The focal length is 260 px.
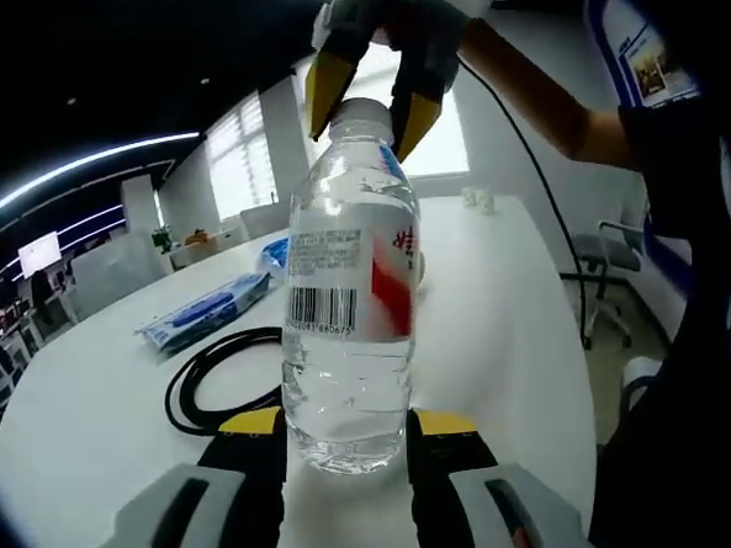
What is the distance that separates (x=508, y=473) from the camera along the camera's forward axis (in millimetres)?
49

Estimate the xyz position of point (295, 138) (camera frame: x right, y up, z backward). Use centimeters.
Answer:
(-80.3, 160.7, -269.8)

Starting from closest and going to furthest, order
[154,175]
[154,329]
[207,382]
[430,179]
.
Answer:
[207,382] < [154,329] < [430,179] < [154,175]

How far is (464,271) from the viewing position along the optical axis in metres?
0.335

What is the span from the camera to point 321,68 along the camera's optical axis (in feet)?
0.321

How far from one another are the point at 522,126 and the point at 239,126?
142.81 inches

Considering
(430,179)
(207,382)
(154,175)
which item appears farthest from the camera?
(154,175)

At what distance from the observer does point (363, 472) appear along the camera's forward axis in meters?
0.092

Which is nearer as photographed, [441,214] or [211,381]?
[211,381]

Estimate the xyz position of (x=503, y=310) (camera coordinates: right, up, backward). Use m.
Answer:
(0.133, -0.033, -0.224)

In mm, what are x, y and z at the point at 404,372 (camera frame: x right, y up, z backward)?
(16, -39, -97)

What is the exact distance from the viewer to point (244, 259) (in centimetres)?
71.6

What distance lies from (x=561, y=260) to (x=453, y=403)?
94.05 inches

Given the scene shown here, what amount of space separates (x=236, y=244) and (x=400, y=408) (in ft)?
11.566

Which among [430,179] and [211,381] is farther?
[430,179]

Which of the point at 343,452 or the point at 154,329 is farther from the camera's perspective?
the point at 154,329

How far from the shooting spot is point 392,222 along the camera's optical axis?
0.090 m

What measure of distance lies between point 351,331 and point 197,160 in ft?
17.674

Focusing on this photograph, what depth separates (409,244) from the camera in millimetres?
94

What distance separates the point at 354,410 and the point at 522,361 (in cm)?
13.5

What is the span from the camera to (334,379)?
0.089 meters

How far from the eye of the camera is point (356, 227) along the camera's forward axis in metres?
0.089

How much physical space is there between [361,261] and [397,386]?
1.97 inches
